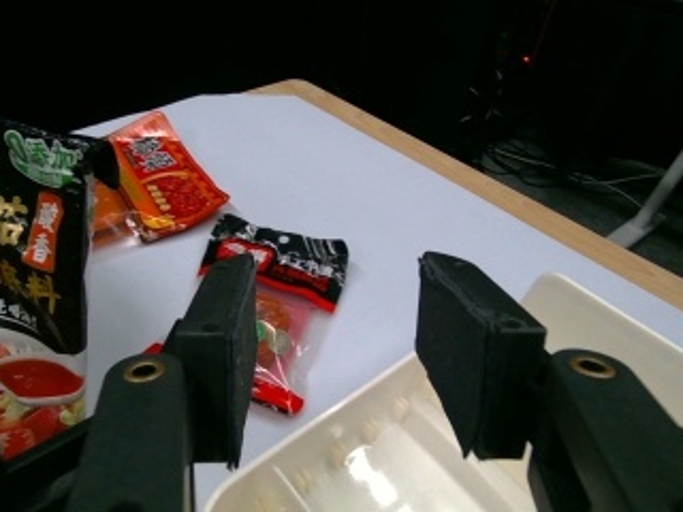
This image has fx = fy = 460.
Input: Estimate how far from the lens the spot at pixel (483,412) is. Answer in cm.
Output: about 7.6 centimeters
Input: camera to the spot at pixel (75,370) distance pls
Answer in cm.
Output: about 20.0 centimeters
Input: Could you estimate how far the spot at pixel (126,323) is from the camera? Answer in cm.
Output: about 32.0 centimeters
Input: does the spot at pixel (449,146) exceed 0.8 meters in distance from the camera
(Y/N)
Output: Y
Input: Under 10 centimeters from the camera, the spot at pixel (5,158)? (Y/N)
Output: N
